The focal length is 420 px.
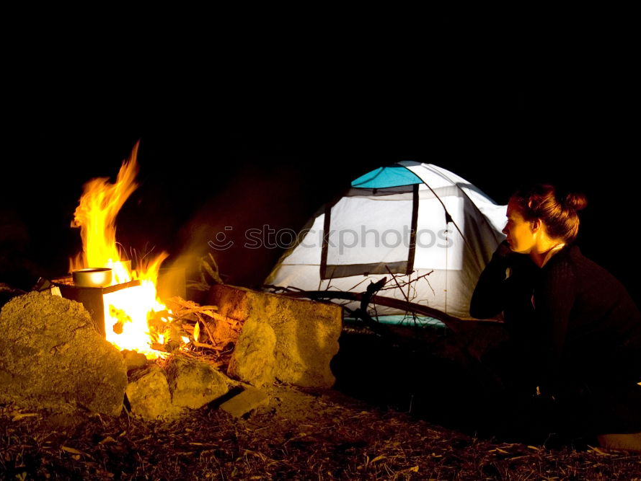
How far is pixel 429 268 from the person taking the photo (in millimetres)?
5698

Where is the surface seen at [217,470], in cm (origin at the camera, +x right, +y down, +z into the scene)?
(-55, 124, 226)

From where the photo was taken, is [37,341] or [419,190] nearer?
[37,341]

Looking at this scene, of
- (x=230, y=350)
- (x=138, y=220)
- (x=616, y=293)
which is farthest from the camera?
(x=138, y=220)

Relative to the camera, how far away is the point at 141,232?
826 cm

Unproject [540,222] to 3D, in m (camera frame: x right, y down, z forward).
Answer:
(1.29, -0.11, 2.42)

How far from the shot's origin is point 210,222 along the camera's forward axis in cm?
900

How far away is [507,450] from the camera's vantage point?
8.35 ft

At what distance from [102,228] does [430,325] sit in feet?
13.3

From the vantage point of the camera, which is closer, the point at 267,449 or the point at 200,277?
the point at 267,449

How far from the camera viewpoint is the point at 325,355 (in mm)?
3631

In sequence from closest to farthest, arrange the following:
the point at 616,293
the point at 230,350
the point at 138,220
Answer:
the point at 616,293
the point at 230,350
the point at 138,220

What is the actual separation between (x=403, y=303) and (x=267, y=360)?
149 cm

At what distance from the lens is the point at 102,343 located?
2.80 metres

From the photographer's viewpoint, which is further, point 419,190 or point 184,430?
point 419,190

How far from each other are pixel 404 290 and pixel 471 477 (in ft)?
11.8

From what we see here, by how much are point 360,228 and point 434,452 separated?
364 cm

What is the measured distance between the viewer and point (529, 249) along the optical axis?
256 cm

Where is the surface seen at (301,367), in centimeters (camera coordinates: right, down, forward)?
(-16, 110, 362)

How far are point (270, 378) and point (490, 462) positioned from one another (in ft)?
5.87

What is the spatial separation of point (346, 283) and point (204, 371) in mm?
3076

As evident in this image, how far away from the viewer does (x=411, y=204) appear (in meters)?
5.77

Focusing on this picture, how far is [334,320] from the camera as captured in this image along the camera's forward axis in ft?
11.9
